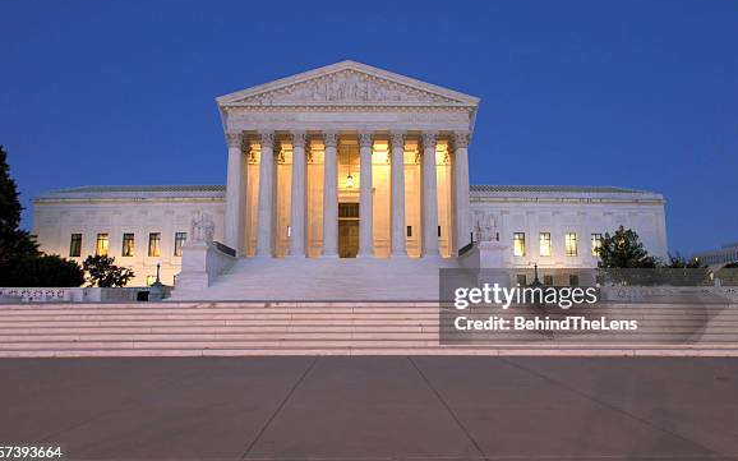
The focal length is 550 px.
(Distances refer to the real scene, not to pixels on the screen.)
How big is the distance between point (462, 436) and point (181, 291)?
92.6 ft

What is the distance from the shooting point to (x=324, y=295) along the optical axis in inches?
1292

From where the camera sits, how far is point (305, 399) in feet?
30.7

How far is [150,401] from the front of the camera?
9.18 meters

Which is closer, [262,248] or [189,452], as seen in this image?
[189,452]

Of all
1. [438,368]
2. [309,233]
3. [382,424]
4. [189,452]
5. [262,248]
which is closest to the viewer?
[189,452]

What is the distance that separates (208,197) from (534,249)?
36.2 meters

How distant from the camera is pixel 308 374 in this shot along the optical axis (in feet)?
40.8

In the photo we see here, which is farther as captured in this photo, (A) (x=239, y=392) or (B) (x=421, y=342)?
(B) (x=421, y=342)

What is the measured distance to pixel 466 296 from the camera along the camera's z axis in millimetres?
25953

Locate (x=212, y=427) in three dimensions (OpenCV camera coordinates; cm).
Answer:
(-209, 262, 732)

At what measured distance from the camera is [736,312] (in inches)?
806

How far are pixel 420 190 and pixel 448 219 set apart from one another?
3662 millimetres

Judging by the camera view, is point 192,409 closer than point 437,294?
Yes

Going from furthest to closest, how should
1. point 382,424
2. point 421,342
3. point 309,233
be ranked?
1. point 309,233
2. point 421,342
3. point 382,424

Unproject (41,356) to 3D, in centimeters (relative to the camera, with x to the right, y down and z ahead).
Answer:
(-1007, 388, 1684)

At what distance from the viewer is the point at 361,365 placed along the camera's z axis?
14.1 metres

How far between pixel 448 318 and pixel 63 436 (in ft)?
47.4

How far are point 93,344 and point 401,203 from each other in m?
29.9

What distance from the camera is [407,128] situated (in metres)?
45.9

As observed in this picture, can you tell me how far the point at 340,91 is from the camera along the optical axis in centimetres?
4630

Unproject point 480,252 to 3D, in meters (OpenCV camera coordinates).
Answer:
(7.06, 1.36, 34.51)

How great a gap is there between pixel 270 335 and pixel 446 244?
107ft
